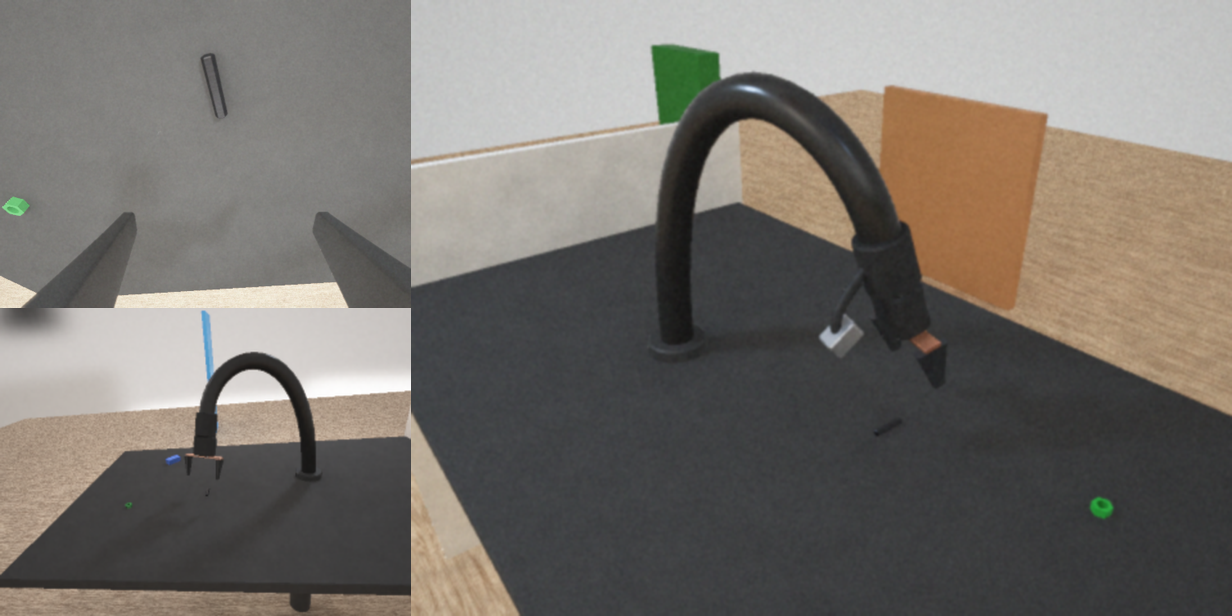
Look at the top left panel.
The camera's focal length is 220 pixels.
**Gripper fingertips — closer to the driver bit or the nut?**
the driver bit

